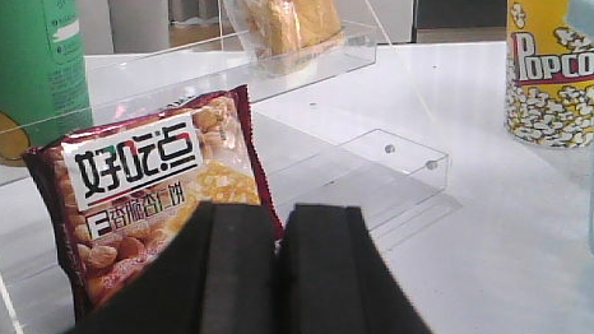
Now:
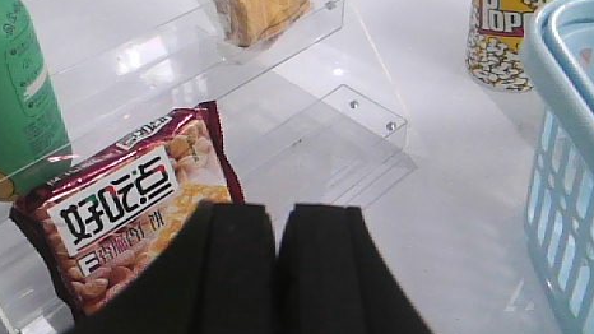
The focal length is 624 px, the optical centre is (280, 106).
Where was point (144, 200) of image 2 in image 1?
[165, 167]
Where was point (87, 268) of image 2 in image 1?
[96, 229]
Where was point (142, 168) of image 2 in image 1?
[166, 131]
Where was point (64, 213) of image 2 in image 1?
[79, 158]
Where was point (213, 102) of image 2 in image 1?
[244, 88]
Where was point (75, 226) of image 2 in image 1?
[89, 176]
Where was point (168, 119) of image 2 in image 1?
[197, 96]
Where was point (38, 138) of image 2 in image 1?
[62, 91]
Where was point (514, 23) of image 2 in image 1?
[553, 68]
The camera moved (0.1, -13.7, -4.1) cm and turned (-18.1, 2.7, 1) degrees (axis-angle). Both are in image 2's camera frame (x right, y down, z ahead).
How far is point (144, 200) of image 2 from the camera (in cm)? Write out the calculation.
Match in image 1: (165, 167)
Lens distortion: small
Without the rotation = (165, 167) rotated by (18.1, -2.7, -1) degrees = (131, -31)
Parallax in y = -31 - 200 = -231 px
Pixels from centre = -31 - 106 = -137 px
Depth = (focal length * move down - pixels from centre * move ahead) / parallax = (624 * (-13.7) - (-137) * (-4.1)) / (-231) = (-8548.8 - 561.7) / (-231) = -9110.5 / (-231) = 39.4 cm
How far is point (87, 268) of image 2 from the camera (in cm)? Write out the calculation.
Match in image 1: (96, 229)
Lens distortion: small
Without the rotation = (96, 229) rotated by (18.1, -2.7, -1) degrees = (66, 34)
Parallax in y = 34 - 268 = -234 px
Pixels from centre = 34 - 106 = -72 px
Depth = (focal length * move down - pixels from centre * move ahead) / parallax = (624 * (-13.7) - (-72) * (-4.1)) / (-234) = (-8548.8 - 295.2) / (-234) = -8844 / (-234) = 37.8 cm
